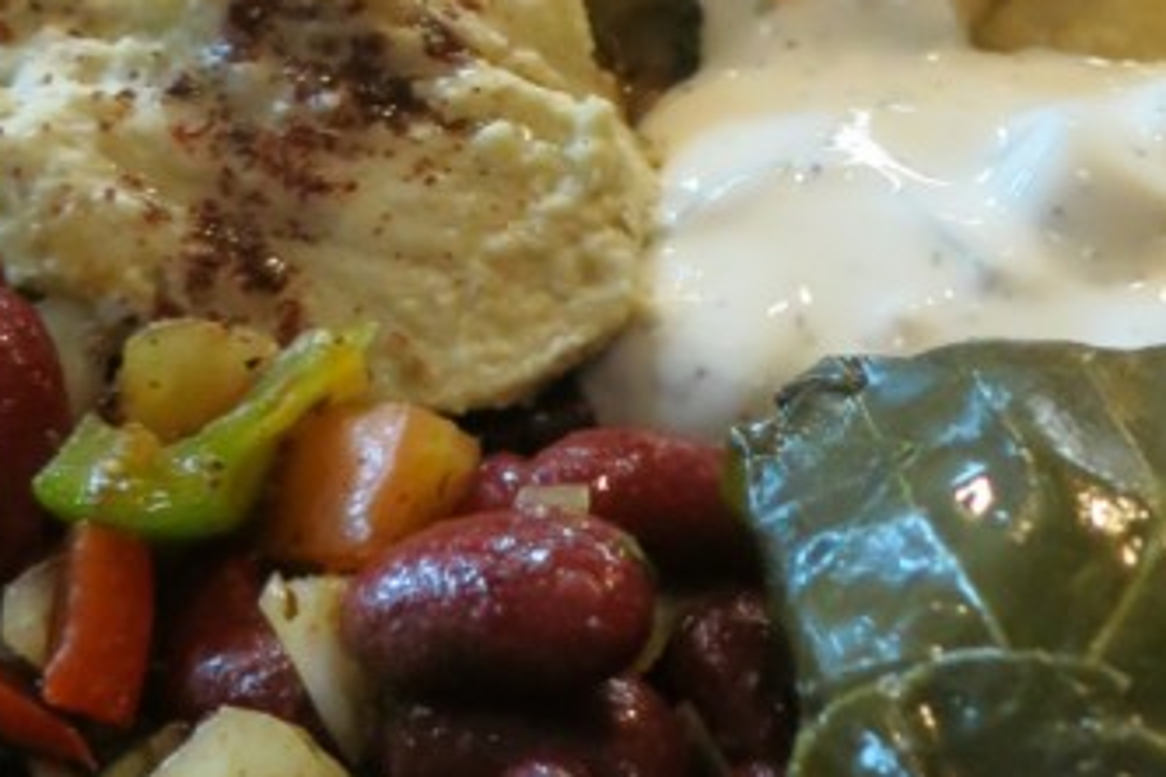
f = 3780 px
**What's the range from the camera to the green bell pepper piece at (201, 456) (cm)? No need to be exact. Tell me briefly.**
Its depth is about 29 cm.

